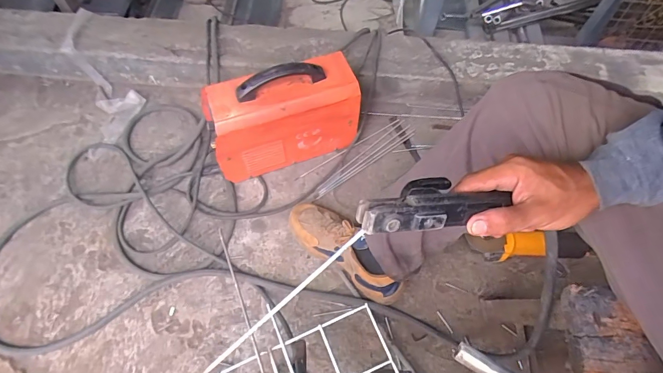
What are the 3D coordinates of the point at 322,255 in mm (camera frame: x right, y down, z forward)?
(-19, 145, 771)

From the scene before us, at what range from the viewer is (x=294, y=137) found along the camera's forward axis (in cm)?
81.5

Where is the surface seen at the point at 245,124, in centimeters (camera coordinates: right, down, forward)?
(-17.0, -12.2, 73.1)

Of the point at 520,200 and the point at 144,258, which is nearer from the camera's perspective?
the point at 520,200

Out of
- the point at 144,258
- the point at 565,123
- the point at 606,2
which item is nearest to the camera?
the point at 565,123

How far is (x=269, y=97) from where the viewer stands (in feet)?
2.438

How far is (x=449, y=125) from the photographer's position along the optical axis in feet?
3.113

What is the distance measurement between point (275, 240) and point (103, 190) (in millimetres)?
432

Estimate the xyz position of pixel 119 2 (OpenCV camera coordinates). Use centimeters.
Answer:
(-79.3, -69.0, 137.6)

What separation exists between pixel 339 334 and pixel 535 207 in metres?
0.529

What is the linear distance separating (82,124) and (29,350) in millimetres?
544

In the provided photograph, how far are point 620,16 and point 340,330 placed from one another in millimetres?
1076

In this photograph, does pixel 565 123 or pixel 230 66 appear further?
pixel 230 66

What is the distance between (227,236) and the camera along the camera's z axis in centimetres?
83.2

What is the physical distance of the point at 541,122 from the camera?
0.419 meters

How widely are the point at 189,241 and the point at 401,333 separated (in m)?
0.496

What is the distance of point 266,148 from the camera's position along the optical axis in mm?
808

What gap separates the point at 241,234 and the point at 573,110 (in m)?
0.665

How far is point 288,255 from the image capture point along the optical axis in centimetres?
80.8

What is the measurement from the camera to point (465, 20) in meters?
1.258

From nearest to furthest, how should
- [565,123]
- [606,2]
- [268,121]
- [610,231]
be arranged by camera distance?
[610,231] < [565,123] < [268,121] < [606,2]

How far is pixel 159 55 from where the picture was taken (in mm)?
926

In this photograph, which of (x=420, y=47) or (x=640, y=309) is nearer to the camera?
(x=640, y=309)
